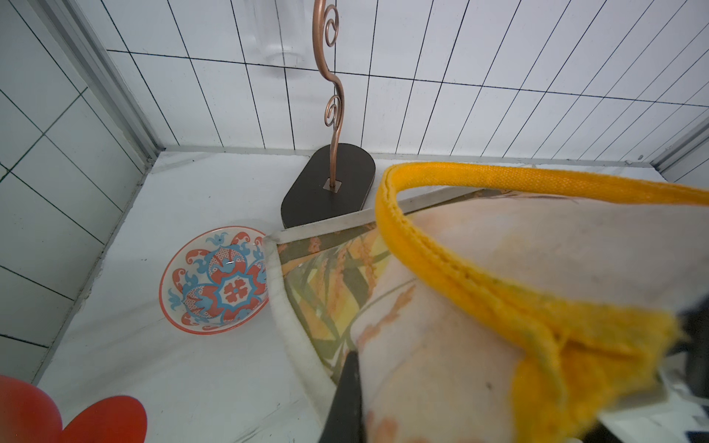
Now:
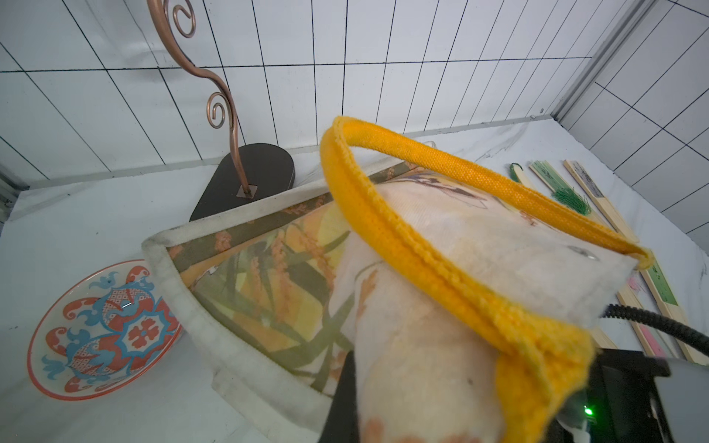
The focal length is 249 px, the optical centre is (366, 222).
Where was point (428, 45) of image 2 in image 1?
[530, 74]
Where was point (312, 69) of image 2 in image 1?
[411, 83]
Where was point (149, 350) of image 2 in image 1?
[238, 306]
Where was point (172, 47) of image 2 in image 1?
[319, 53]
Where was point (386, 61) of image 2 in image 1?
[482, 84]
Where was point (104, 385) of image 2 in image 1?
[207, 327]
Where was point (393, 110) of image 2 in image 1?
[476, 132]
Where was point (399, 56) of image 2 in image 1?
[497, 81]
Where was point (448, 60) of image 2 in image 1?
[546, 91]
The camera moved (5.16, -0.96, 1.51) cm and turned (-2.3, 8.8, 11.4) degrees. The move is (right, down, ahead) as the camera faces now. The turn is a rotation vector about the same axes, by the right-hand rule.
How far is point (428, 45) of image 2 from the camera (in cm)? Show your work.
Same point in image 1: (530, 74)
Lens distortion: small, but non-square pixels can throw off triangulation
Depth ~ 44.2 cm
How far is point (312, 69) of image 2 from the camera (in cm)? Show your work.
Same point in image 1: (411, 83)
Lens distortion: small, but non-square pixels can throw off triangulation
Depth ~ 40.2 cm
